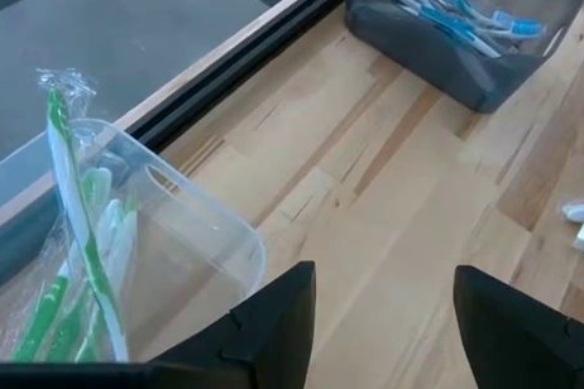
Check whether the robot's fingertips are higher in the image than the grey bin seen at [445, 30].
No.
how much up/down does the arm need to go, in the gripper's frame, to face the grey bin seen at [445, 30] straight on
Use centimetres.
Jog 9.0cm up.
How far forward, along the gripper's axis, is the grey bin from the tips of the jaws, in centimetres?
32.6cm or so.
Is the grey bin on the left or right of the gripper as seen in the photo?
Right, that's it.
